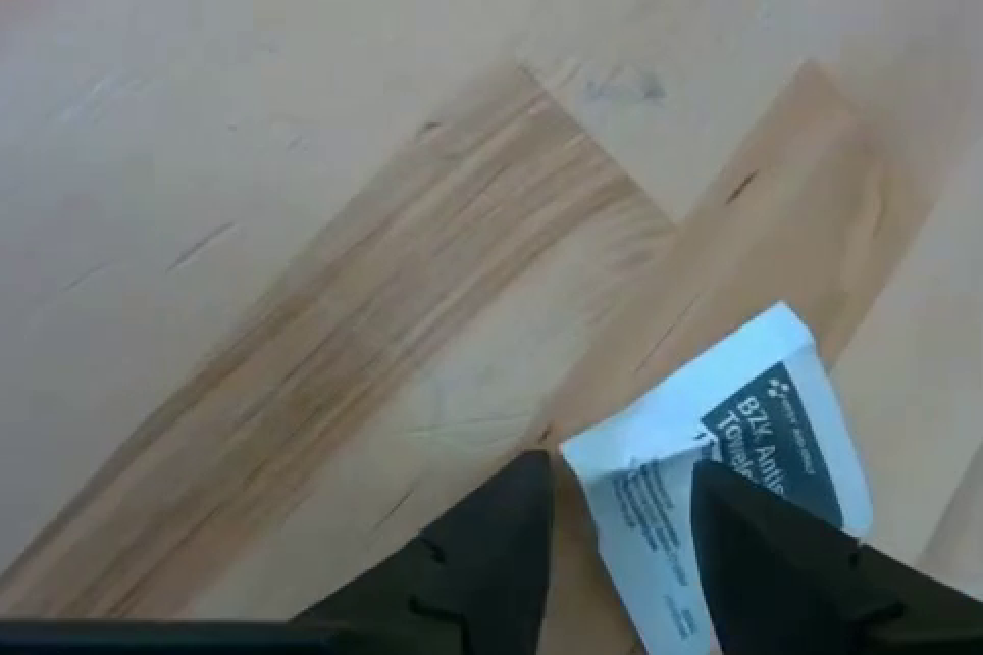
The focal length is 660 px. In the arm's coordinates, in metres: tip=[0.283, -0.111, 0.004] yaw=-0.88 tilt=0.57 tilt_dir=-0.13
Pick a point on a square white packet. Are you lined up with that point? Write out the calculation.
Square white packet: at (661, 533)
Spot straight below the gripper: (609, 485)
Gap right in the image ≈ 0.011 m
Gap up in the image ≈ -0.009 m
Image right, in the arm's axes = (cos(yaw), sin(yaw)) = (cos(-0.88), sin(-0.88)) = (0.637, -0.771)
Image up, in the arm's axes = (-sin(yaw), cos(yaw)) = (0.771, 0.637)
Move = gap right · image right + gap up · image up = 0.011 · (0.637, -0.771) + (-0.009) · (0.771, 0.637) = (0.000, -0.014) m
New position = tip + move = (0.283, -0.111) + (0.000, -0.014) = (0.283, -0.125) m
Distance to move = √(0.000² + (-0.014)²) = 0.014 m
Lined up (within 0.02 m)? 0.014 < 0.02, so yes
